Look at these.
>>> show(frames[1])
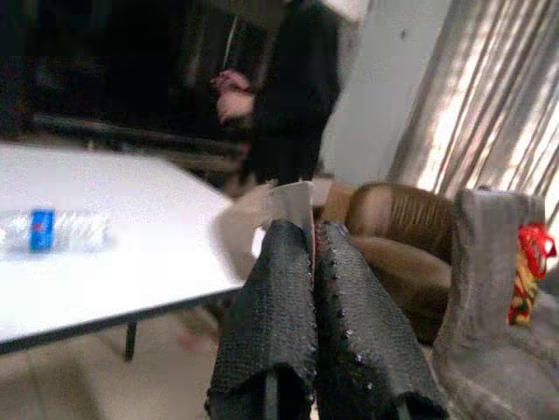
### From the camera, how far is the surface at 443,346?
About 930 mm

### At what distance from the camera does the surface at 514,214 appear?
About 1095 mm

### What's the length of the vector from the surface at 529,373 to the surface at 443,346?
About 275 mm

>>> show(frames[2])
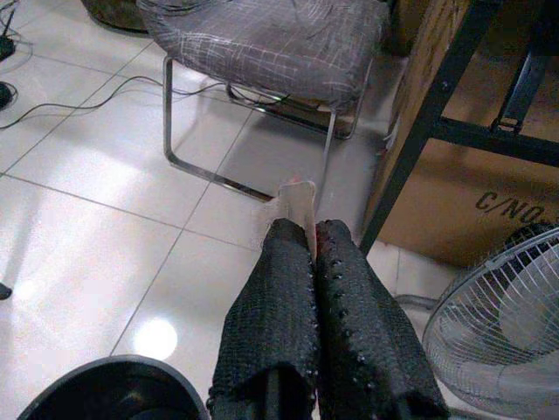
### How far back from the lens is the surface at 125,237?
About 877 mm

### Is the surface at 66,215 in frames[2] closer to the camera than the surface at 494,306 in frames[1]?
Yes

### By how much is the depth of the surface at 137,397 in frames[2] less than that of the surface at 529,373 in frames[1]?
407 mm

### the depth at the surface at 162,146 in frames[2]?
About 1072 mm

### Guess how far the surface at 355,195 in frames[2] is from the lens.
About 1022 mm

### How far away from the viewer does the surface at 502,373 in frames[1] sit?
About 949 mm

